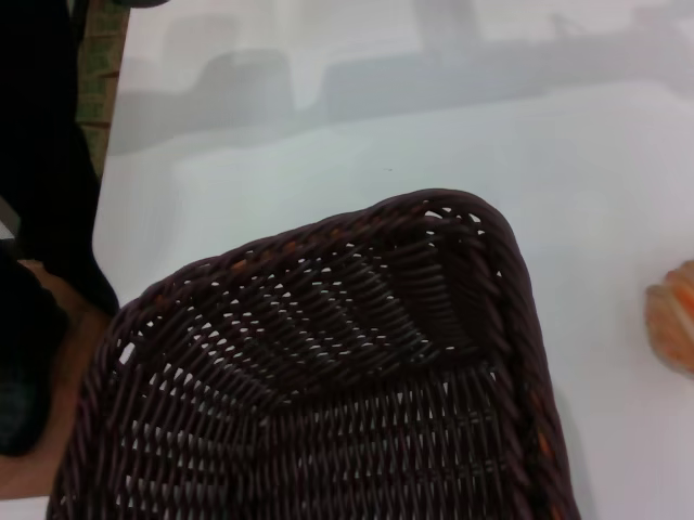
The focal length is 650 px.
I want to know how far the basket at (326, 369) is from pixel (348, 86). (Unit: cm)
Just about 21.8 cm.
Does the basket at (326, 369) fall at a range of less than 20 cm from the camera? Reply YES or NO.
NO
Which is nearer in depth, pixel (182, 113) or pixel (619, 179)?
Pixel (619, 179) is closest.
